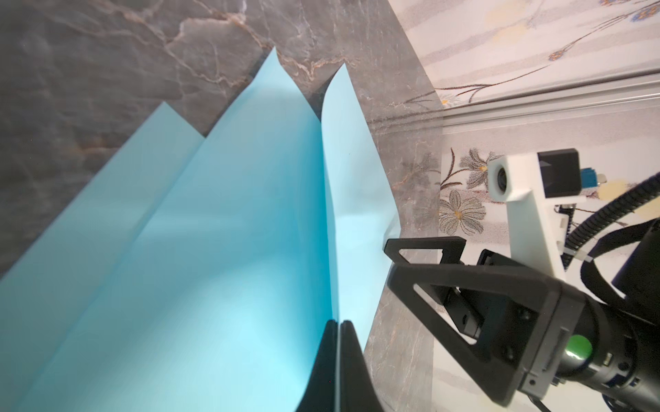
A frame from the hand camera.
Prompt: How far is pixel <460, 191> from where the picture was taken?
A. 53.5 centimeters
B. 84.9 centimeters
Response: A

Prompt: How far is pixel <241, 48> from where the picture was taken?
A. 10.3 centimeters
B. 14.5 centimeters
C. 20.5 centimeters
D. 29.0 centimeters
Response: A

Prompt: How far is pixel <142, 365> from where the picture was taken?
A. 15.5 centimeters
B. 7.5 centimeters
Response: B

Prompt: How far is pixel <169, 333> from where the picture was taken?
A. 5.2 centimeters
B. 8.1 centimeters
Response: B

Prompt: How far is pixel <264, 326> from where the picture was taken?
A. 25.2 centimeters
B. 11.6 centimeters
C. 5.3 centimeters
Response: B

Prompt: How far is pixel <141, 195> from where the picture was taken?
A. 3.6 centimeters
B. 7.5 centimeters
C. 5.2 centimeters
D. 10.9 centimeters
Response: B

